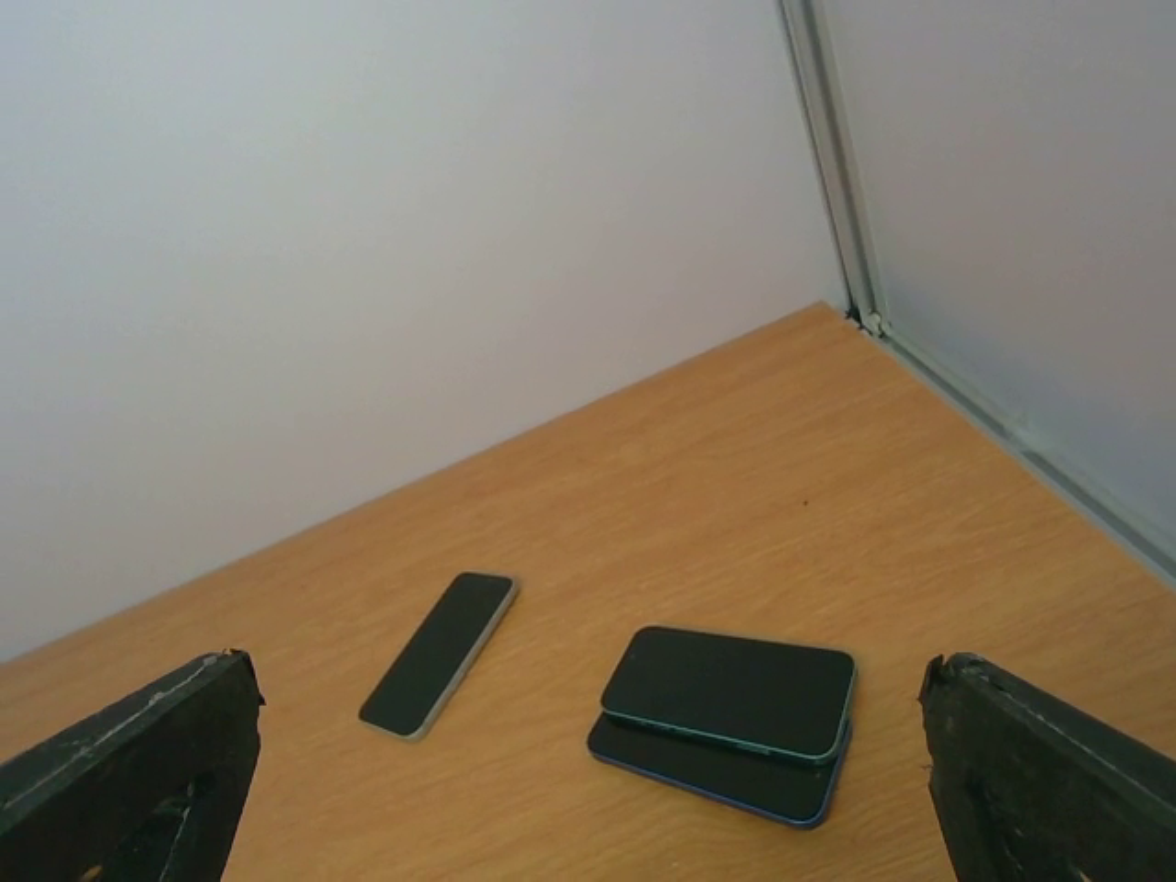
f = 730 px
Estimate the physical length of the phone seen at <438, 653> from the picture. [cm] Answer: The estimated length of the phone seen at <438, 653> is 14.3 centimeters.
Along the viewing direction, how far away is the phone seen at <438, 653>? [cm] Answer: The distance between the lens and the phone seen at <438, 653> is 56.0 centimeters.
